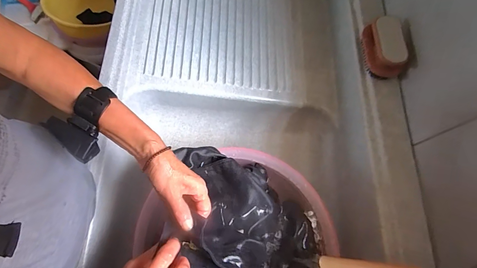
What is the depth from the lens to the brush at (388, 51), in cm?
49.8
